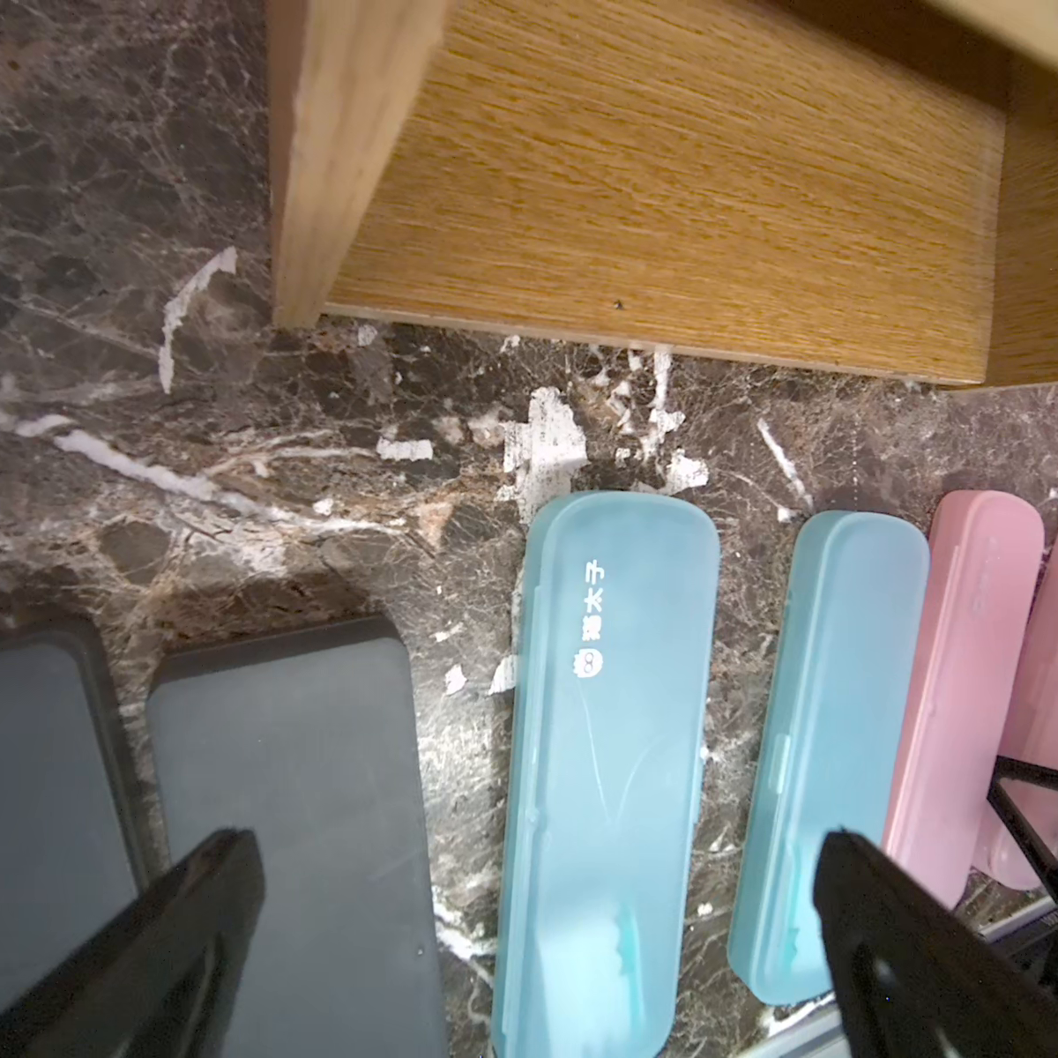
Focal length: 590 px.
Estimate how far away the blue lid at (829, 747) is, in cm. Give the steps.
True size: about 21.6 cm
Edge pixels: (786, 1003), (870, 513)
Size in pixels = sqrt((870 - 786)^2 + (1003 - 513)^2) = 497 px
Depth = focal length * true size / size in pixels = 590 * 21.6 / 497 = 25.6 cm
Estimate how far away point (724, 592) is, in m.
0.256
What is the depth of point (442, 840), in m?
0.214
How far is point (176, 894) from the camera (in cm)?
7.8
